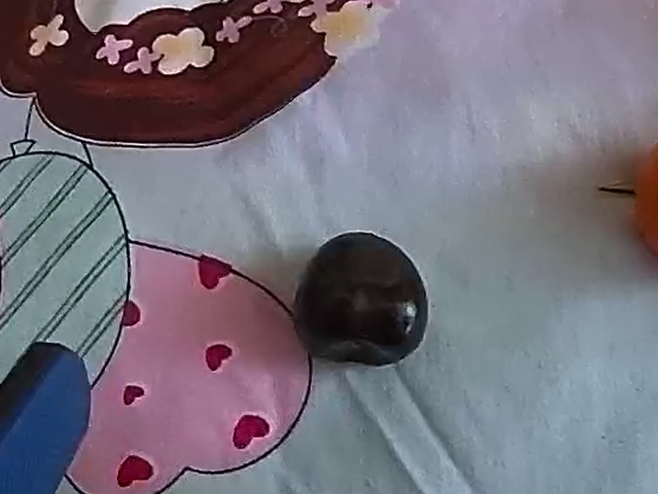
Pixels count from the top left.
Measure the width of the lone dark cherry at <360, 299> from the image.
2.8 centimetres
